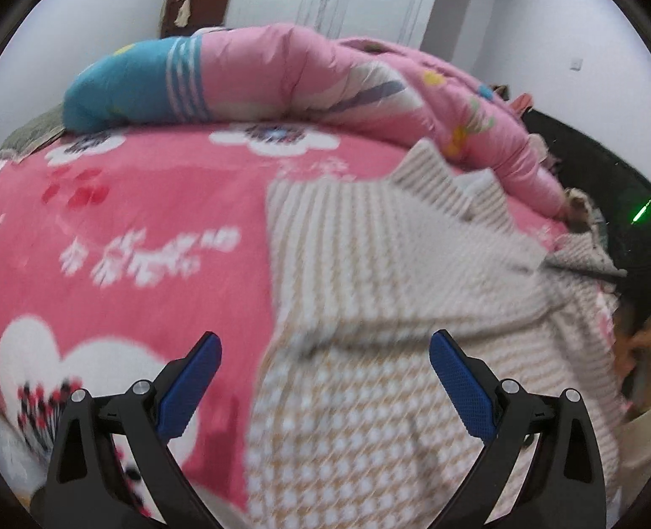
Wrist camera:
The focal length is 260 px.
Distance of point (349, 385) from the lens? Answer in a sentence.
The range from the camera to point (349, 385) is 142 millimeters.
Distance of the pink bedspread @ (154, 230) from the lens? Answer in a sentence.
The range from the camera to the pink bedspread @ (154, 230) is 203 millimeters.
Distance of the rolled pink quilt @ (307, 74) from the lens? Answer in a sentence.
The range from the camera to the rolled pink quilt @ (307, 74) is 451 millimeters.
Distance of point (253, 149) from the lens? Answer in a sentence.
The range from the camera to point (253, 149) is 404 millimeters.
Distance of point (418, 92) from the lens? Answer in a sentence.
The range from the camera to point (418, 92) is 520 millimeters.
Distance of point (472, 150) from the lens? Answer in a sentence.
The range from the camera to point (472, 150) is 584 millimeters.
